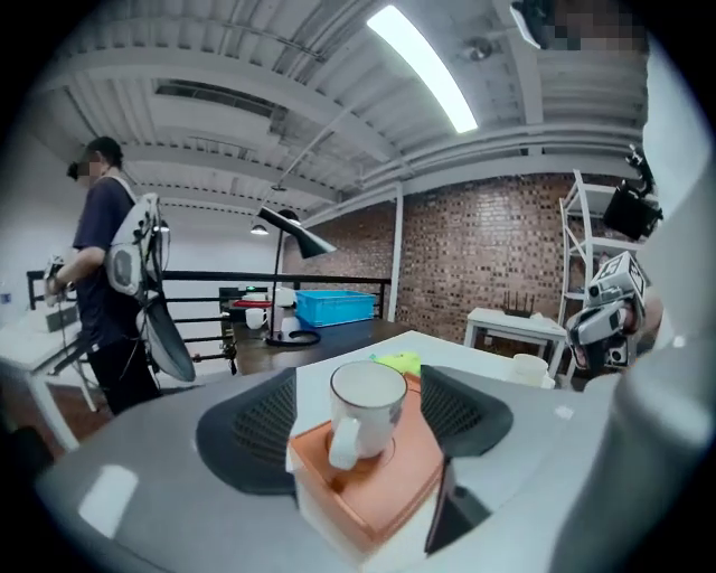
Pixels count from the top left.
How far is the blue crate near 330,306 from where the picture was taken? About 84.6 cm.
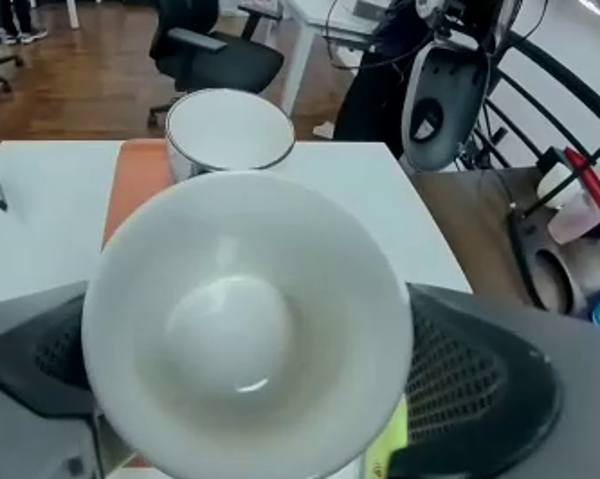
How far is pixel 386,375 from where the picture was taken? About 8.8 cm.
